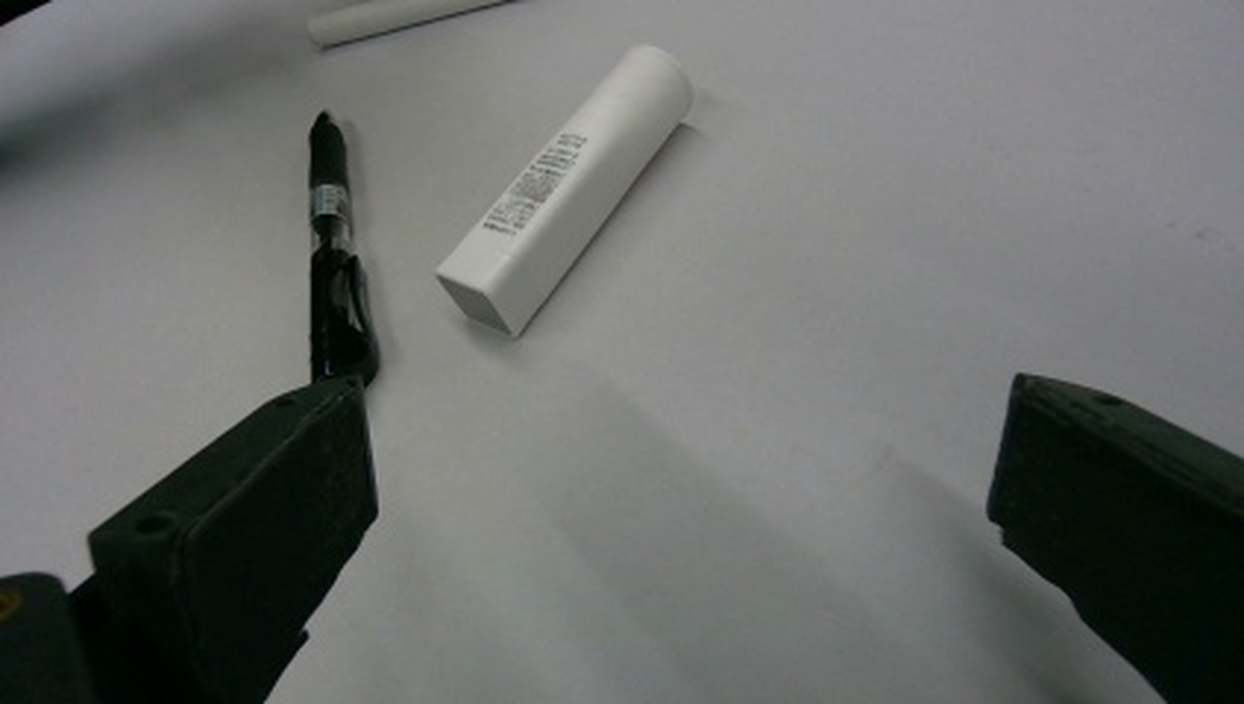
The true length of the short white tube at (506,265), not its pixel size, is 8.9 cm.
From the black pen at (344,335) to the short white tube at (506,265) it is 4.9 cm.
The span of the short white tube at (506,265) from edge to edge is 2.3 cm.
